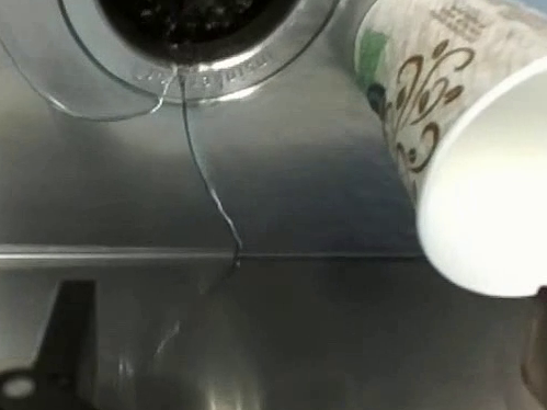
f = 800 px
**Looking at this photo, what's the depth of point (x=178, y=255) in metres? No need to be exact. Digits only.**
0.38

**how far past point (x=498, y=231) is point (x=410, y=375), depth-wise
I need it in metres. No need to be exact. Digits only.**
0.09

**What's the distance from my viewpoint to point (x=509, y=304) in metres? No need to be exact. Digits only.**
0.42

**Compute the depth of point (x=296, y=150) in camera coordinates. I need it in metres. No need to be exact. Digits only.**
0.37

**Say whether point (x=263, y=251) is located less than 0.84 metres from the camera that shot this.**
yes

